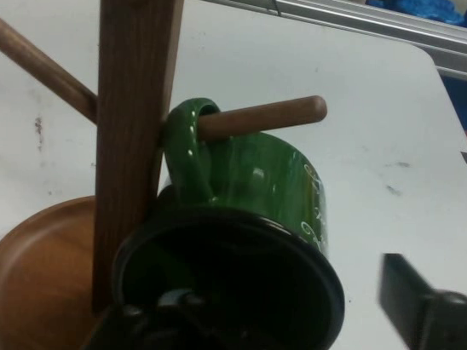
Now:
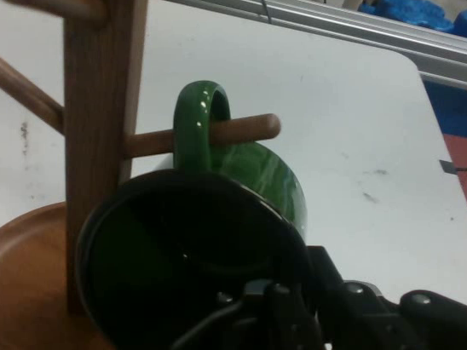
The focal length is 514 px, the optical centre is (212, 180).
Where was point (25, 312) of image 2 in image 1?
[48, 311]
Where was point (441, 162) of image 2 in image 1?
[462, 154]
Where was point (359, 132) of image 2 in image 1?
[378, 124]
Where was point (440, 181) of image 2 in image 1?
[462, 173]
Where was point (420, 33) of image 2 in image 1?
[434, 27]
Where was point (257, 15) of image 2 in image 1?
[266, 10]
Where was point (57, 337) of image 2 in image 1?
[82, 336]
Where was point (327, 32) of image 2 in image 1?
[338, 26]
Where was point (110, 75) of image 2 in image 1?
[149, 55]
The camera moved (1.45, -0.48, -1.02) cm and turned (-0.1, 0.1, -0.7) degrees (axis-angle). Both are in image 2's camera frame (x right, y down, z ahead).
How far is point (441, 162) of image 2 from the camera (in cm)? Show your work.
Match in image 1: (462, 154)
Lens distortion: small
With the camera's turn undone = (462, 154) rotated by (0.1, -0.1, 0.7) degrees = (461, 156)
Shift in x = 461 - 441 = 20 px
Pixels from centre = 461 - 212 = 249 px
Depth = (focal length × move right - pixels from centre × move ahead) / shift = (514 × 1.45 - 249 × (-1.02)) / 20 = (745.3 - (-253.98)) / 20 = 999.28 / 20 = 50.0 cm
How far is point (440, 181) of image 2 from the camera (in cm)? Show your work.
Match in image 1: (462, 173)
Lens distortion: small
With the camera's turn undone = (462, 173) rotated by (0.1, -0.1, 0.7) degrees = (461, 175)
Shift in x = 461 - 440 = 21 px
Pixels from centre = 461 - 212 = 249 px
Depth = (focal length × move right - pixels from centre × move ahead) / shift = (514 × 1.45 - 249 × (-1.02)) / 21 = (745.3 - (-253.98)) / 21 = 999.28 / 21 = 47.6 cm
